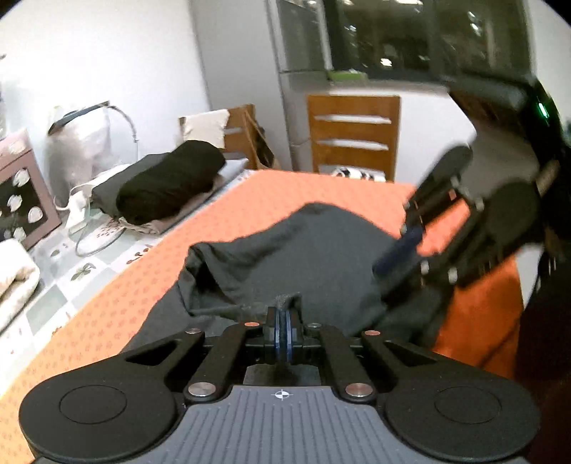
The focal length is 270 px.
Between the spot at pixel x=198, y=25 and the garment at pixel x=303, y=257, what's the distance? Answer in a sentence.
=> The garment at pixel x=303, y=257 lies at a distance from the spot at pixel x=198, y=25 of about 60.0 inches.
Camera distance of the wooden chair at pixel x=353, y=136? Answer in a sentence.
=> The z-distance from the camera to the wooden chair at pixel x=353, y=136 is 40.5 inches.
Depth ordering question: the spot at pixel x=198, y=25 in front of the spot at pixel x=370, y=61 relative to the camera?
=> Yes.
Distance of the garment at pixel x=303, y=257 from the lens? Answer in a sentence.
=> The garment at pixel x=303, y=257 sits 12.5 inches from the camera.
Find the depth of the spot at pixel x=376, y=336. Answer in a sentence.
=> The spot at pixel x=376, y=336 lies at roughly 3.7 inches from the camera.
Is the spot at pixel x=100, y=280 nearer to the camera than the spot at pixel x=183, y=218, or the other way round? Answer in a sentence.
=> Weighing the spot at pixel x=183, y=218 against the spot at pixel x=100, y=280 for camera distance, the nearer is the spot at pixel x=100, y=280.
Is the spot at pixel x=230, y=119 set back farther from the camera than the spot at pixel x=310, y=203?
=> Yes.
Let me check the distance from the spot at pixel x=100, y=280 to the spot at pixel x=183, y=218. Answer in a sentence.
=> A string stretched from the spot at pixel x=100, y=280 to the spot at pixel x=183, y=218 would measure 7.8 inches.
